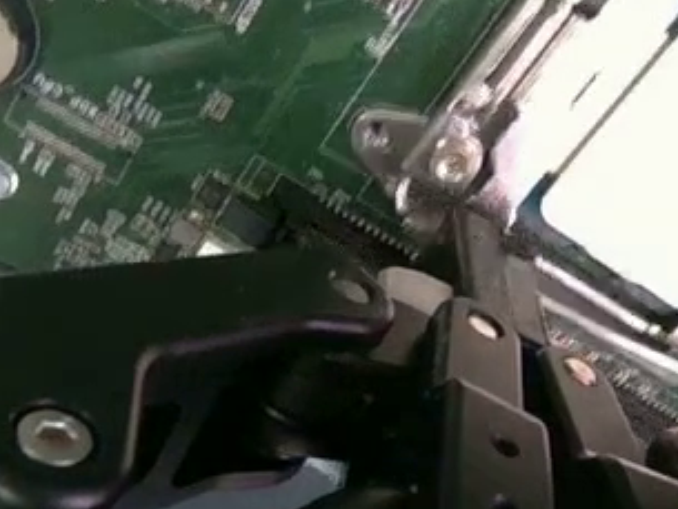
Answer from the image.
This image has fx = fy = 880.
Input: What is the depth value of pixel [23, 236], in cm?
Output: It's 17.4 cm away.
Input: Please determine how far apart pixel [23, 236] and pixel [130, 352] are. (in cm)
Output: Estimated: 9.9 cm.
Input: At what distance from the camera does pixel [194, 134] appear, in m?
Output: Approximately 0.161 m.
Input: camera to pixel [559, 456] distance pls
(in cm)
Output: 10.5 cm, roughly.
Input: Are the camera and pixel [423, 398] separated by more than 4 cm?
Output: Yes
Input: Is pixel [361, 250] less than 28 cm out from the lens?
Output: Yes
